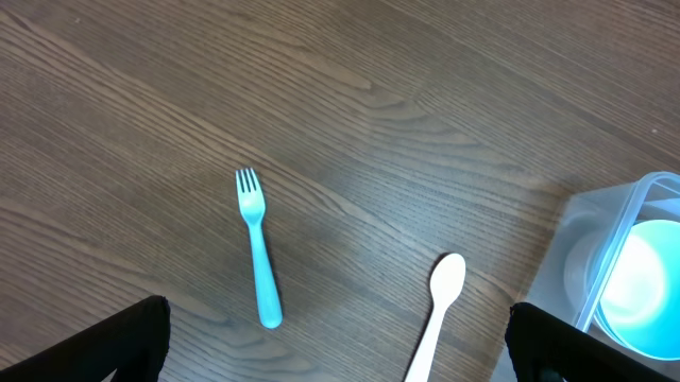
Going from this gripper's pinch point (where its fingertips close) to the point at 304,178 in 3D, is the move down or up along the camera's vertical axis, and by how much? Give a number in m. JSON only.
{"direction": "up", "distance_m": 0.047}

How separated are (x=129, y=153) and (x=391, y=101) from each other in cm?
27.7

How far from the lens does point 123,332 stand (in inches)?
2.96

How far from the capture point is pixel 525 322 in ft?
0.285

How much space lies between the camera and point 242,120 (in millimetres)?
358

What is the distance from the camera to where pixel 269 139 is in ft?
1.173

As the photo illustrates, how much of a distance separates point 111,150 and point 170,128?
0.063 m

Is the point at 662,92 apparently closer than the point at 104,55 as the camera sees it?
No

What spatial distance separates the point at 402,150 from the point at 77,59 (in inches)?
13.84

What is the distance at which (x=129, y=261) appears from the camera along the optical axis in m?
0.342

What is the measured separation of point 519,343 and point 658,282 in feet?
1.217

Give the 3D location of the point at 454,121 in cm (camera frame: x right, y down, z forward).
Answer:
(12.1, -7.5, 36.8)

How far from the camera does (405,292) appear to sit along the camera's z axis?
1.154 ft

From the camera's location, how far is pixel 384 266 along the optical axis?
0.353 metres

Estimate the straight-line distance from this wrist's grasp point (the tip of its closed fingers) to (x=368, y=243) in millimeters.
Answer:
261

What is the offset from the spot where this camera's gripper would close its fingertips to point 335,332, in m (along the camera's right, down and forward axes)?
(-0.005, 0.108, 0.251)

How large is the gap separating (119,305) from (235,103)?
0.233 meters

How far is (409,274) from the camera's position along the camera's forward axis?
353mm

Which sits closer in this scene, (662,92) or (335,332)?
(335,332)

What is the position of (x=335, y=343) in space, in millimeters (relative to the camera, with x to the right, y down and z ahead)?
(-6, 152, 345)

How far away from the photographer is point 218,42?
363mm

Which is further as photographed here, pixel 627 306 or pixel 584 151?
pixel 584 151

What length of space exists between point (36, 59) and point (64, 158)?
0.355 ft

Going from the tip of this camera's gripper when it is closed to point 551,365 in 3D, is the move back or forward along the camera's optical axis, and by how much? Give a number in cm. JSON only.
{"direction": "back", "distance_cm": 1.8}

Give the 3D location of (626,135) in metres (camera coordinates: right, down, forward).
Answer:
(0.314, -0.062, 0.376)
